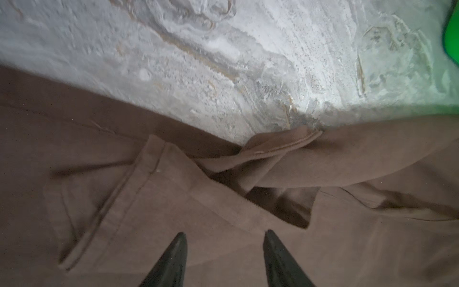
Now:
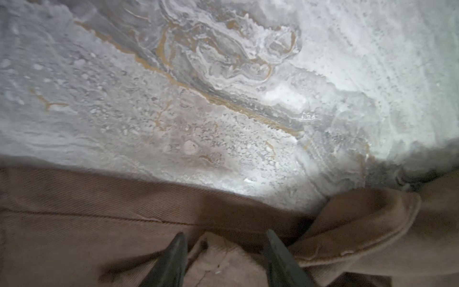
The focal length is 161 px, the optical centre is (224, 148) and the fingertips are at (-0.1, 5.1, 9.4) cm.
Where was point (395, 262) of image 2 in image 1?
[299, 172]
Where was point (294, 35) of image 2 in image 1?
[230, 2]
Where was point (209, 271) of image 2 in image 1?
[152, 172]
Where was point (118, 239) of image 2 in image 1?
[73, 143]
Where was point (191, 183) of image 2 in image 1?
[144, 105]
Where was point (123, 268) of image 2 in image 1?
[74, 171]
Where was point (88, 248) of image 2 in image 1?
[42, 147]
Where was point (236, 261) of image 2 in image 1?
[175, 161]
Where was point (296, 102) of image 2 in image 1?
[232, 53]
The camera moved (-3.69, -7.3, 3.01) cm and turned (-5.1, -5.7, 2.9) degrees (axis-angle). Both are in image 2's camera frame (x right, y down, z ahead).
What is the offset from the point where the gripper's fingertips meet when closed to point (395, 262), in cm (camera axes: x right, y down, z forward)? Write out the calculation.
Same point in image 1: (299, 172)
Lens distortion: small
Corrected for the turn = (299, 172) rotated by (5.1, 5.7, -2.9) degrees = (320, 154)
Disparity in y = 154 - 262 = -108 px
Pixels from centre = 154 - 148 = 6 px
Depth = (focal length × move down - pixels from centre × move ahead) / disparity = (161 × (-7.3) - 6 × 3.01) / (-108) = (-1175.3 - 18.06) / (-108) = -1193.36 / (-108) = 11.0 cm
Right of the camera ≈ 11.7 cm
Down from the camera ≈ 7.3 cm
Offset = (right, down, depth) - fingertips = (11.7, 7.3, 11.0) - (-0.1, 5.1, 9.4) = (11.8, 2.2, 1.6) cm
Between the fingers? no
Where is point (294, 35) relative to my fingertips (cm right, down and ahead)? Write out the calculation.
Same point in image 1: (230, 2)
Lens distortion: small, but non-square pixels can throw off triangulation
Depth ≈ 11.6 cm
Right of the camera ≈ 5.1 cm
Down from the camera ≈ -7.6 cm
Offset = (right, down, depth) - fingertips = (5.1, -7.6, 11.6) - (-0.1, 5.1, 9.4) = (5.2, -12.7, 2.2) cm
Between the fingers? no
